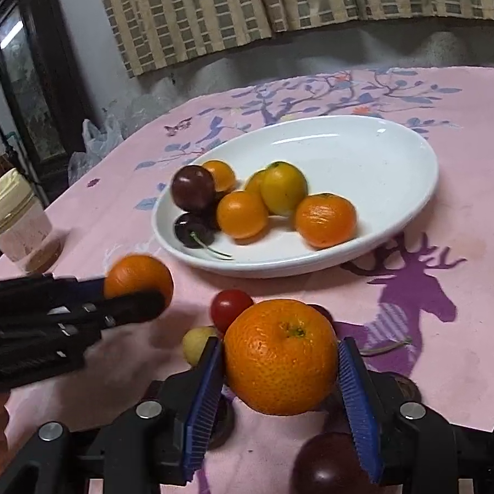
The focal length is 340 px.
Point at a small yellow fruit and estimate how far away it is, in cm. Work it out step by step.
Location: (284, 184)
Edge pixels: (267, 206), (297, 168)
Apparent size = √((297 - 267)² + (206 - 168)²) = 48 px
True size ≈ 3.6 cm
Depth = focal length · true size / apparent size = 340 · 3.6 / 48 = 25.5 cm
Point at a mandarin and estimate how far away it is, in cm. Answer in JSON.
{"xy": [281, 348], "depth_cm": 11.1}
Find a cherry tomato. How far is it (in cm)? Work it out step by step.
Location: (232, 301)
Edge pixels: (212, 321), (242, 291)
Apparent size = √((242 - 212)² + (321 - 291)²) = 42 px
True size ≈ 2.6 cm
Depth = focal length · true size / apparent size = 340 · 2.6 / 42 = 21.0 cm
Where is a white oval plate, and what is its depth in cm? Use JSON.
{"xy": [379, 164], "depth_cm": 31.0}
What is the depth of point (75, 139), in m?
1.371
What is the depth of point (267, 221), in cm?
26.4
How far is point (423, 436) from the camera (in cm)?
6.6
